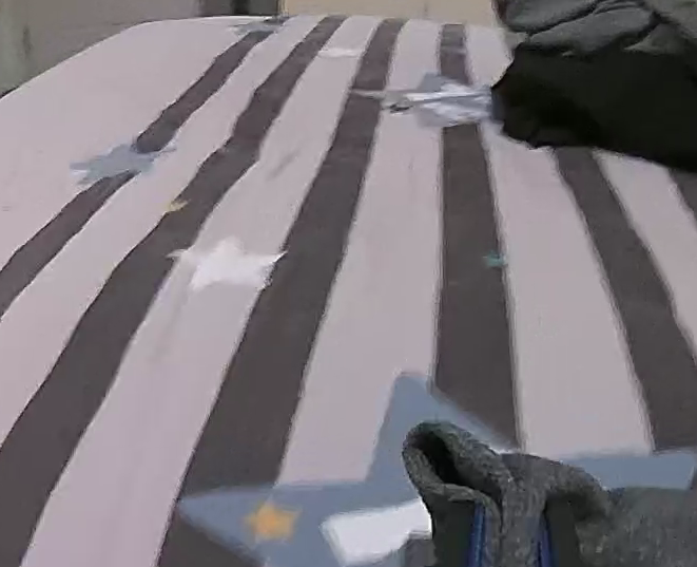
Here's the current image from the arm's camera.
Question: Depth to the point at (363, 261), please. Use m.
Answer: 0.399 meters

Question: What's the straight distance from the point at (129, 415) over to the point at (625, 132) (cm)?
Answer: 47.8 centimeters

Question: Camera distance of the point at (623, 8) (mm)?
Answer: 570 millimeters

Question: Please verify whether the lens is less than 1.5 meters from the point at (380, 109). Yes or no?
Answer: yes

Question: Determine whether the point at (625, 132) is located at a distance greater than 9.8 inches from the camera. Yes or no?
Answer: yes

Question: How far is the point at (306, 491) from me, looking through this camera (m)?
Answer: 0.249 meters

